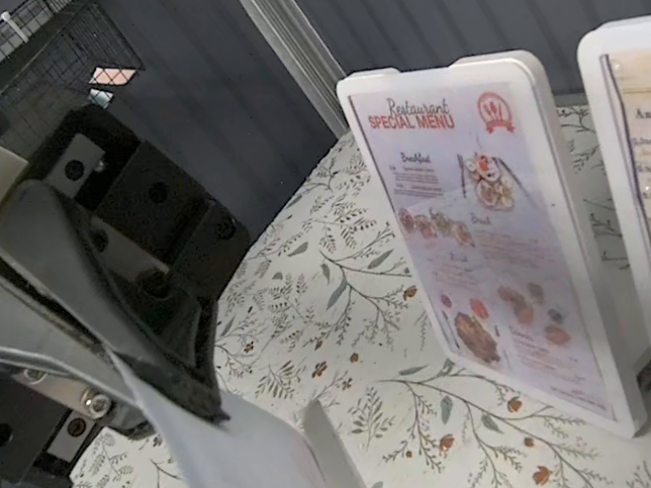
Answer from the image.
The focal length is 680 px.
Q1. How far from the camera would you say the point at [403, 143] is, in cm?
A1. 42.2

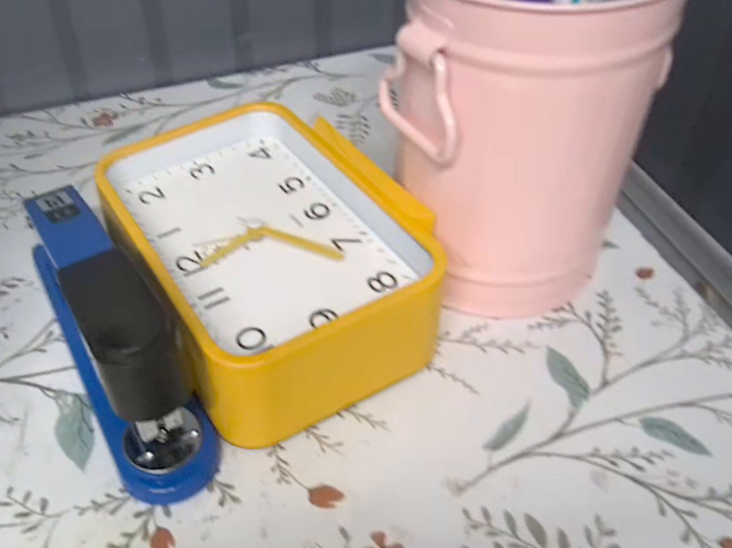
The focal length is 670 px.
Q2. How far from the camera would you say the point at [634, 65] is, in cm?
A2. 25.6

